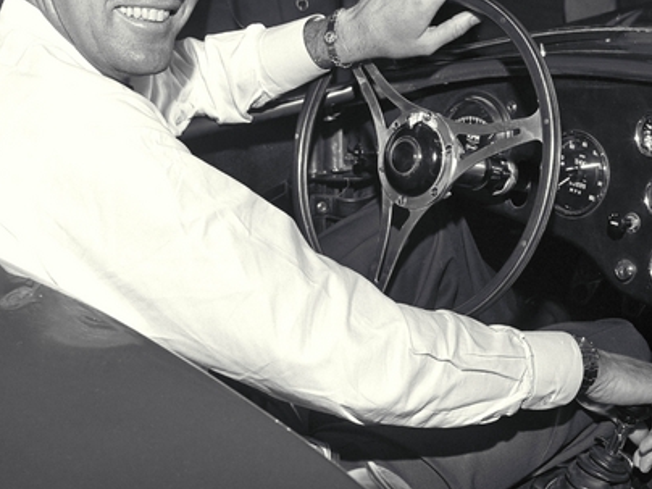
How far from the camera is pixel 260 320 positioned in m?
1.24

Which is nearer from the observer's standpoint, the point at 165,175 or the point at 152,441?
the point at 152,441

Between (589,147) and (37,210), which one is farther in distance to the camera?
(589,147)

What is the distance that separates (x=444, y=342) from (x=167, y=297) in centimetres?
30

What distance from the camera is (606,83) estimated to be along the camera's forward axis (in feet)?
6.67

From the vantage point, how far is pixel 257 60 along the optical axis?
1.96 m

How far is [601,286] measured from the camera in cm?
230

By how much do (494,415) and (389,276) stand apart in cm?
48

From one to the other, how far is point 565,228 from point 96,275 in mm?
1110

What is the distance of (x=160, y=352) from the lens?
39.7 inches

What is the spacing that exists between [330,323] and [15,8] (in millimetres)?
495

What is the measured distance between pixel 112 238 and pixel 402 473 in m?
0.64

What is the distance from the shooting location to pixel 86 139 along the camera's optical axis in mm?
1257

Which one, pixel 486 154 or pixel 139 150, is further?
pixel 486 154

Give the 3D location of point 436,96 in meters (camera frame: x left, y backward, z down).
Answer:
(-0.19, -2.13, -0.25)

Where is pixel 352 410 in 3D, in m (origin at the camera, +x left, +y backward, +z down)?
(-0.03, -1.30, 0.17)

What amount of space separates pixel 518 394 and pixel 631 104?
78 centimetres

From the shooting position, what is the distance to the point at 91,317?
1.01 metres

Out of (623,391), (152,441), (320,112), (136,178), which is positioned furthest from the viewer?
(320,112)

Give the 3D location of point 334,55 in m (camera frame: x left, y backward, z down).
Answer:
(-0.01, -1.91, -0.29)

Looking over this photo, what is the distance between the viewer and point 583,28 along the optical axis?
7.33 ft

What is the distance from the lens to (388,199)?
186cm

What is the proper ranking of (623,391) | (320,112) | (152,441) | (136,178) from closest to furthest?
(152,441)
(136,178)
(623,391)
(320,112)
